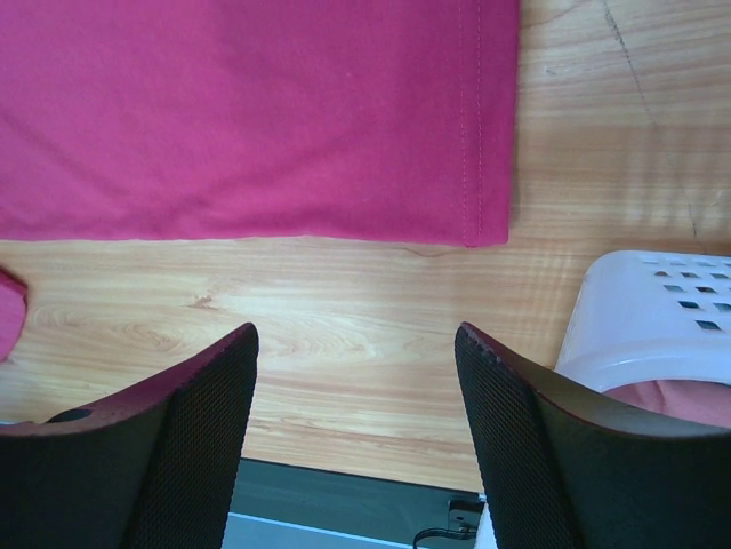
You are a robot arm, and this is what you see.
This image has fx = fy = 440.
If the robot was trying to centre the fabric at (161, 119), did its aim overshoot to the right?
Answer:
yes
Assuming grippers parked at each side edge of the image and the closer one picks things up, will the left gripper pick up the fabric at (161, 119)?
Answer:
yes
